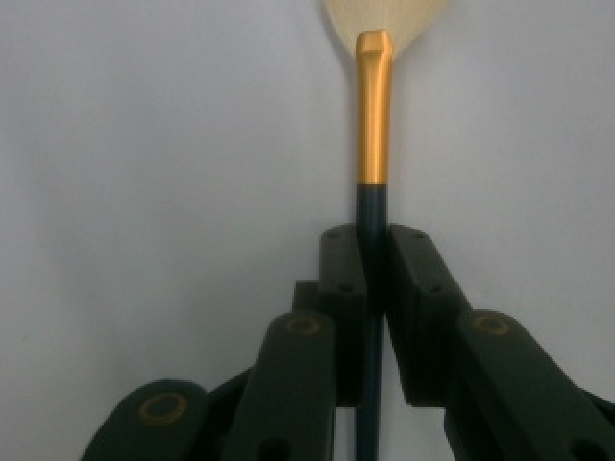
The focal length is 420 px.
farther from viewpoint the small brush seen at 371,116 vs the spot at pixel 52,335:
the spot at pixel 52,335
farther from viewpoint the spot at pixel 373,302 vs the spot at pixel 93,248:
the spot at pixel 93,248
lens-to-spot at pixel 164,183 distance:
4.4 inches
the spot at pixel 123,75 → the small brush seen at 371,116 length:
2.6 inches
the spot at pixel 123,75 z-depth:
4.3 inches
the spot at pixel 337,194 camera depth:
4.4 inches
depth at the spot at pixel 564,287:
4.3 inches
